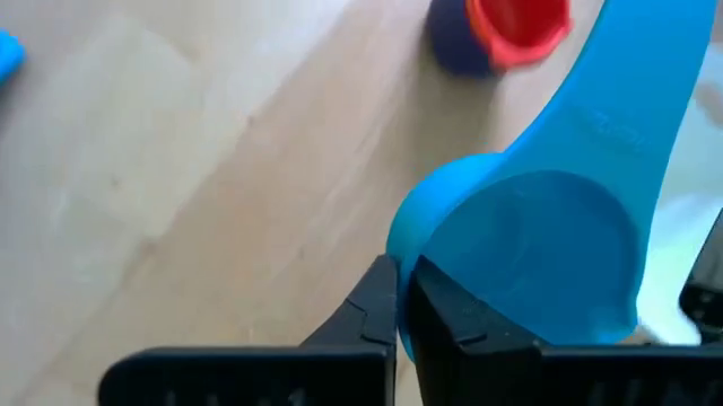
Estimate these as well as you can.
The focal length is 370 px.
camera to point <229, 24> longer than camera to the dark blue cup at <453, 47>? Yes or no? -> no
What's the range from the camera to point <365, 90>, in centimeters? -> Depth: 26.0 cm.
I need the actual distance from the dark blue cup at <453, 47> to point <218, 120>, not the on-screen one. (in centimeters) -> Around 18.3 cm.
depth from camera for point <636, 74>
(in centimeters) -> 8.8 cm from the camera.
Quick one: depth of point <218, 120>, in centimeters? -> It's 22.8 cm away.
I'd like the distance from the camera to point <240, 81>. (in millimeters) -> Point <240, 81> sits about 231 mm away.
